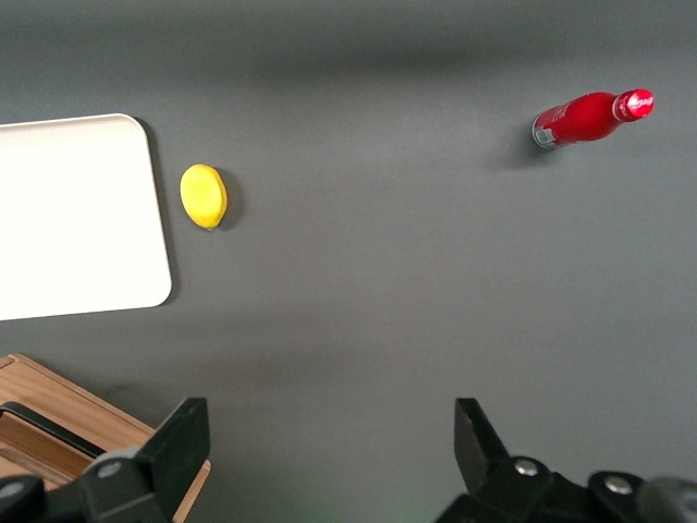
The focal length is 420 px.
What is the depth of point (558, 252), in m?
0.611
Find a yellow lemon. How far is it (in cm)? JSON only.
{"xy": [202, 187], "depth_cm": 54.9}
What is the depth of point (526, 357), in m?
0.637
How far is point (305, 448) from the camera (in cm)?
65.6
